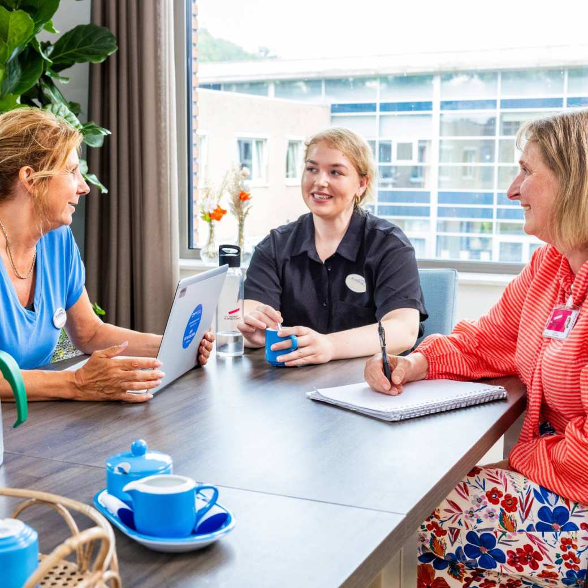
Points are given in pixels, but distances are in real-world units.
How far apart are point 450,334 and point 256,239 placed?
2.21 metres

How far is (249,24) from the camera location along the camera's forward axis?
3.95 m

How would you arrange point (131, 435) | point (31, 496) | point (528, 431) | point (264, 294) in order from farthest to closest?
point (264, 294) > point (528, 431) > point (131, 435) > point (31, 496)

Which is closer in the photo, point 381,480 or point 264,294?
point 381,480

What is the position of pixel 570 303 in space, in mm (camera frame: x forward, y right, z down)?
(1592, 573, 20)

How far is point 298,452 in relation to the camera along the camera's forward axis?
1.26 m

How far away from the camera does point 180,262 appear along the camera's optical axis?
13.1 feet

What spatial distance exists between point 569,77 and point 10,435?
113 inches

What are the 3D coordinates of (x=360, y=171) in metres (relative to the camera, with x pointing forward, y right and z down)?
(2.38, 0.21, -0.38)

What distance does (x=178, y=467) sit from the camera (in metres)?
1.18

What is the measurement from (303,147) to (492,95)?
1352mm

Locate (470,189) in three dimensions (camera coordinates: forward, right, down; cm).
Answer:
(356, 82, -48)

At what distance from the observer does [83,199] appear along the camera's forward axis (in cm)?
392

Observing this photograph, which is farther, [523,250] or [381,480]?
[523,250]

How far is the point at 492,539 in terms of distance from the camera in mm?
1432

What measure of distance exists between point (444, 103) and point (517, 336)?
202 centimetres

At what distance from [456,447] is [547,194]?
599mm

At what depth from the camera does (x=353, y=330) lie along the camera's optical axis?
2.04 m

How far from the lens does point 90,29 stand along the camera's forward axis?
344 cm

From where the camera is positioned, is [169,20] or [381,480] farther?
[169,20]

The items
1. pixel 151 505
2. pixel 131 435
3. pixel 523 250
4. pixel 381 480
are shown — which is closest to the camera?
pixel 151 505

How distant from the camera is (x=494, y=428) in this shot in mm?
1461

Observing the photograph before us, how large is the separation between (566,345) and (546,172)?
0.36 metres
